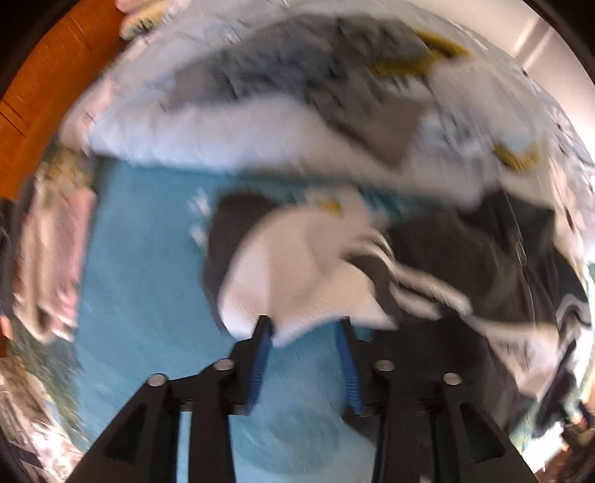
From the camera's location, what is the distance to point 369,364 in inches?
2.94

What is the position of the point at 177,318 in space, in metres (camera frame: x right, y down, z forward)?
(-0.135, 0.071, 0.215)

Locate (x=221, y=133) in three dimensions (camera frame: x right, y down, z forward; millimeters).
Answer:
(-87, -132, 216)

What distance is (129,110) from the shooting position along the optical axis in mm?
212

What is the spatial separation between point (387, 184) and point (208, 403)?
0.242 m

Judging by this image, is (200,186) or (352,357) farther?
(200,186)

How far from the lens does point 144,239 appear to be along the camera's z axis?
23.2cm

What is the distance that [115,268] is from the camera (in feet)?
0.740

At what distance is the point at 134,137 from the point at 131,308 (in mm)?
224

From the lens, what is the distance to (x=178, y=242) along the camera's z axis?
23.1cm

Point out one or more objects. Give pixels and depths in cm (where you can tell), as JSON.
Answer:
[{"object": "teal bedspread", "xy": [149, 261], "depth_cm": 22.7}, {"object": "pale floral duvet", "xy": [222, 129], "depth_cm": 21.6}, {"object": "orange wooden headboard", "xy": [44, 86]}, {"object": "dark fleece-lined jacket", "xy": [483, 255]}]

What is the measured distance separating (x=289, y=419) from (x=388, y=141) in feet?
1.005

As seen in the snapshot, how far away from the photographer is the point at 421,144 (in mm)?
206

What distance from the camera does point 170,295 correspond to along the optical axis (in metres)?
0.220

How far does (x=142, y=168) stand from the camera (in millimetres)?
251

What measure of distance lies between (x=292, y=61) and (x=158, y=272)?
0.285m
